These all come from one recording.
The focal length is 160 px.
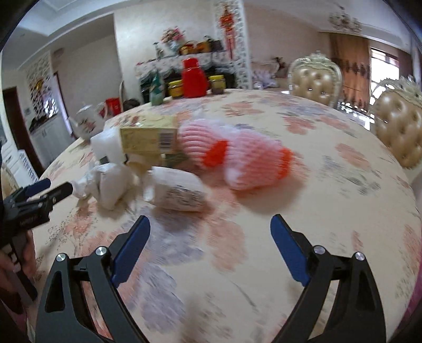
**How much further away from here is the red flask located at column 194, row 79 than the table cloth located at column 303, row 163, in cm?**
About 51.8 centimeters

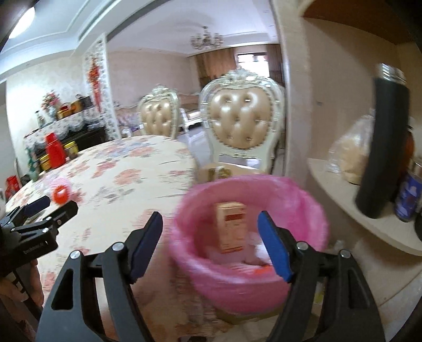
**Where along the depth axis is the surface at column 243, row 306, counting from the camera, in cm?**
About 14.9 centimeters

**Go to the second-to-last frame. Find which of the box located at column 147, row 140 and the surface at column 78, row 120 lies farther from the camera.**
The surface at column 78, row 120

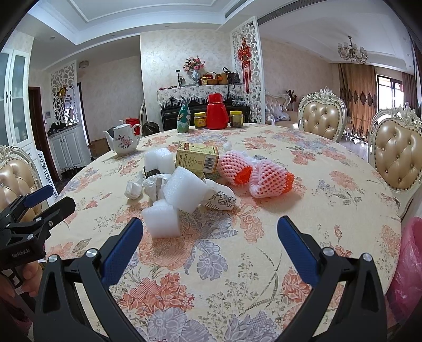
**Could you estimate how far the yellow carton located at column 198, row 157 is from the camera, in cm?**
About 37.3 centimeters

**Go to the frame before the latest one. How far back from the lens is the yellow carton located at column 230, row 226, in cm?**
About 29.1 centimeters

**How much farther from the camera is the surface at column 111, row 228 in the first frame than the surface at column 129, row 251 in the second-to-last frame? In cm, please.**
12.1 centimeters

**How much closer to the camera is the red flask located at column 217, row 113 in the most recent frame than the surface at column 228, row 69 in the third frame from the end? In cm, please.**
138.2 centimeters

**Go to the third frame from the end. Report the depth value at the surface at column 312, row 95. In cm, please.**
About 97.8 centimeters

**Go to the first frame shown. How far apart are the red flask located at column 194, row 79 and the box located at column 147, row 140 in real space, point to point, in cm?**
About 70.3 centimeters

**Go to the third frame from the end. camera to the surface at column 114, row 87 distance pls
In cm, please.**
About 260.6 centimeters

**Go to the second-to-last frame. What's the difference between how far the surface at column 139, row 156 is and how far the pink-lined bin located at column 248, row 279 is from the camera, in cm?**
About 45.7 centimeters

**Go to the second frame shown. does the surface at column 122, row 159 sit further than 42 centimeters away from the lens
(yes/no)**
Yes

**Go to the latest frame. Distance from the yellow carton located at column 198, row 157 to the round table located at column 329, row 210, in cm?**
About 31.9 centimeters

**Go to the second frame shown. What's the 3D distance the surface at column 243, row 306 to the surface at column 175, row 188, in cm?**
About 26.8 centimeters

